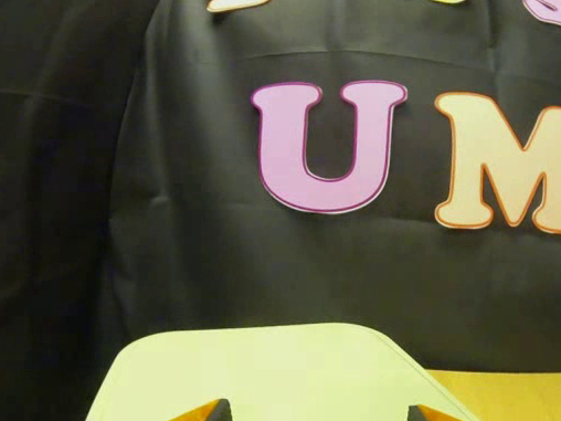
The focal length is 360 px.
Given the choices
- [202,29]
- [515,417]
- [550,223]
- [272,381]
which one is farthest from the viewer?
[202,29]

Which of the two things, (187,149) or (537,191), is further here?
(187,149)

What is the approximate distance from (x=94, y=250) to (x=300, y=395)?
2.410 ft

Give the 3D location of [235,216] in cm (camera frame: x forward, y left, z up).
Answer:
(71.7, 9.2, -1.2)

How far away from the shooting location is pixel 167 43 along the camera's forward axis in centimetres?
76.7

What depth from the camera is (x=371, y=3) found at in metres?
0.629

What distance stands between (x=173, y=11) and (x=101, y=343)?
0.983 metres

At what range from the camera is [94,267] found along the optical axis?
2.442ft

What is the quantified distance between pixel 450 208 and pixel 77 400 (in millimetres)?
948

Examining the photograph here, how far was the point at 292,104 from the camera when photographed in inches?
26.44

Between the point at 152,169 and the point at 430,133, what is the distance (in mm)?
605

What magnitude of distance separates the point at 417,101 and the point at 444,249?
32.6 centimetres

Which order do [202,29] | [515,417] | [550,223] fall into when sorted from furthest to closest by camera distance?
1. [202,29]
2. [550,223]
3. [515,417]

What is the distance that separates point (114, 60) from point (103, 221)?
1.424ft

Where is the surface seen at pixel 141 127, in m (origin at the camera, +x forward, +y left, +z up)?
(0.782, 0.336, 0.234)

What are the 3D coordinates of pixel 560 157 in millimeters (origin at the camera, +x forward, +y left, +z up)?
(514, -532, 143)

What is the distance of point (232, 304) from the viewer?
73.9 cm

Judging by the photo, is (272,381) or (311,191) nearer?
(272,381)

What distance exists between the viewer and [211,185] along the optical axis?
733 mm

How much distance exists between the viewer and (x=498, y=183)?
561 mm

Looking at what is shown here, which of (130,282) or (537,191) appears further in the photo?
(130,282)

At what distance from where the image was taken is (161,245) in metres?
0.794

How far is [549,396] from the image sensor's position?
45.7 cm
